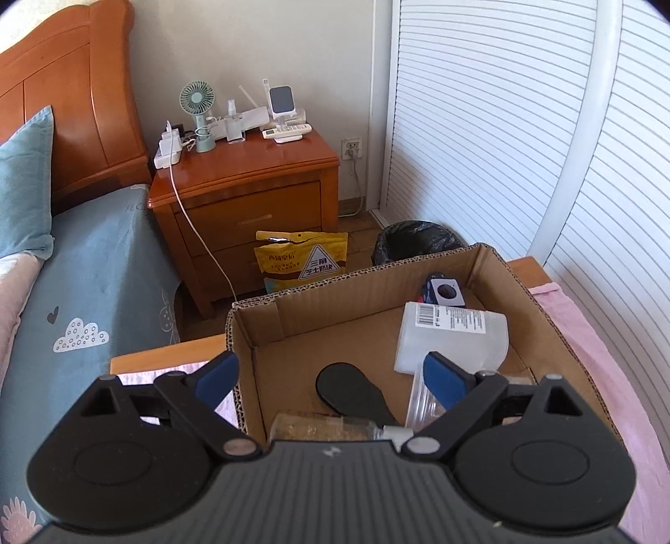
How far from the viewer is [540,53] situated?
375 millimetres

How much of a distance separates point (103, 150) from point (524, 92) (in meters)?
1.04

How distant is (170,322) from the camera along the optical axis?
26.06 inches

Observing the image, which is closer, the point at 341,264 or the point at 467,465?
the point at 467,465

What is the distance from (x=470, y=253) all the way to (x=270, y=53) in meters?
0.93

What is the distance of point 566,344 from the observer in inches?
7.80

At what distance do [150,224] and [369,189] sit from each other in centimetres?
91.3

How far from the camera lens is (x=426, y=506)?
4.1cm

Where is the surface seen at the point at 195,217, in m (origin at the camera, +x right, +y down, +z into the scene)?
(-0.328, -0.156, 0.698)

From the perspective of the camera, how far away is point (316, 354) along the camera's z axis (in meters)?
0.27

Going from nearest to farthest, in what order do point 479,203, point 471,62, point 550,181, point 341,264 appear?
point 550,181 < point 471,62 < point 479,203 < point 341,264

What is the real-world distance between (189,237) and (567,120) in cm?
88.4

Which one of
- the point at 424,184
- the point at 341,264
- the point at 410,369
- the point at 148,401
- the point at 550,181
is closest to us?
the point at 148,401

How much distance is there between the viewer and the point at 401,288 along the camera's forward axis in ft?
0.94

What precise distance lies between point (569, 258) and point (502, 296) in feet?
1.18

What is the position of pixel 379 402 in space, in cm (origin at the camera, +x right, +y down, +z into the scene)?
(3.7, 9.3, 22.6)

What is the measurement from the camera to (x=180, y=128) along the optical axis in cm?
78.7

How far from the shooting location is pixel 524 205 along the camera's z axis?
59.5 cm

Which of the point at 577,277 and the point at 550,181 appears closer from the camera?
the point at 577,277

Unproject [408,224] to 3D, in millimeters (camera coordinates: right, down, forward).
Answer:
(229, -167, 893)

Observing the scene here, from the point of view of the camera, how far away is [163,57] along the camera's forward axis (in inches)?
26.28

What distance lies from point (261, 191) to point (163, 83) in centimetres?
53.4
